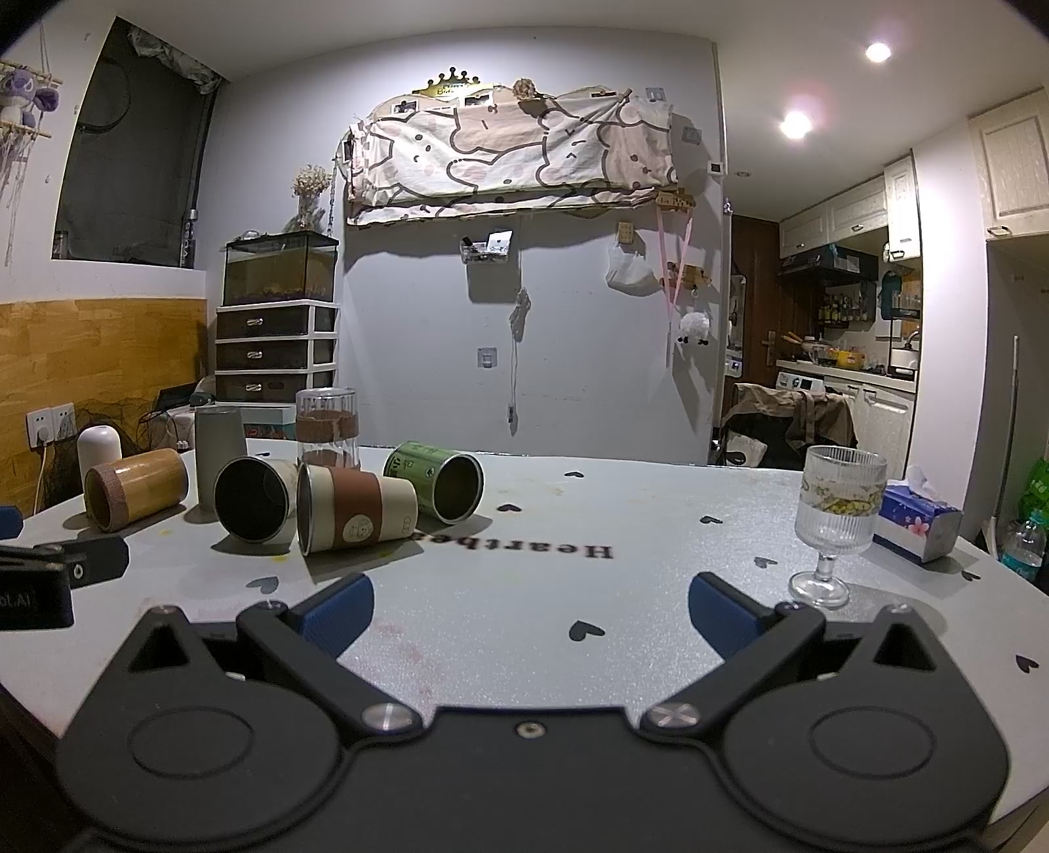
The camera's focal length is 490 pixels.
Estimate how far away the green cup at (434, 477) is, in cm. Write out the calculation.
Physical span ≈ 10.7 cm
Edges: (390, 455), (479, 500)
Span in the image = √((479 − 390)² + (500 − 455)²) = 100 px
Depth = focal length × physical span ÷ span in the image = 490 × 10.7 ÷ 100 = 52.4 cm
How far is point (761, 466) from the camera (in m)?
1.29
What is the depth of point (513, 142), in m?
1.17
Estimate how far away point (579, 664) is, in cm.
28.0
